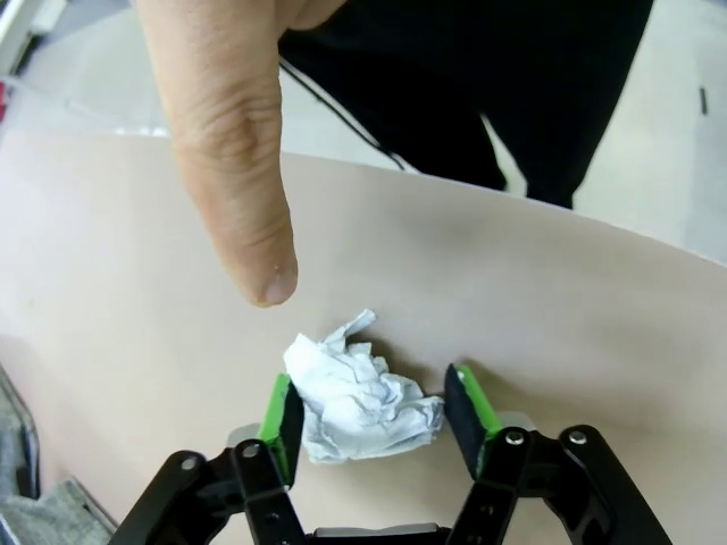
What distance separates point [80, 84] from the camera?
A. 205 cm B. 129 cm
A
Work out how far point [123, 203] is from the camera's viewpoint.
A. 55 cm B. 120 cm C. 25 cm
C
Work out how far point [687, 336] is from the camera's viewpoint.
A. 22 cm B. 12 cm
B
